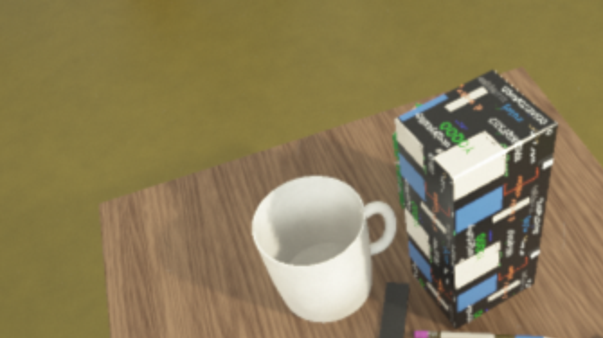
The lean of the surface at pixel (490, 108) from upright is 90 degrees.
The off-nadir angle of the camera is 43 degrees.
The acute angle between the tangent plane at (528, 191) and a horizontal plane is 90 degrees.
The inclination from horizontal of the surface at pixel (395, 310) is 1 degree.
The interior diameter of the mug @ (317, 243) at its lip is 9 centimeters.
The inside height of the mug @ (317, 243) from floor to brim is 9 centimeters.
